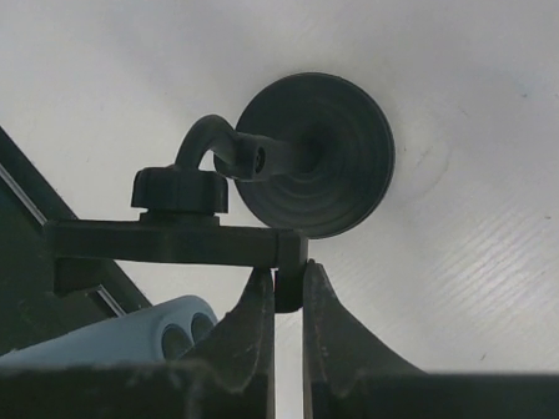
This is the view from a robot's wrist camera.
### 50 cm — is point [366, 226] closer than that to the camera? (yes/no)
Yes.

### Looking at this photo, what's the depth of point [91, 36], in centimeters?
38.3 cm.

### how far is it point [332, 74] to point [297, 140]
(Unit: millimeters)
53 mm.

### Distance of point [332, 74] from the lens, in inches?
13.0 in.

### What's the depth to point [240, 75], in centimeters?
35.0 cm.

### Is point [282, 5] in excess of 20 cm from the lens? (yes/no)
Yes.

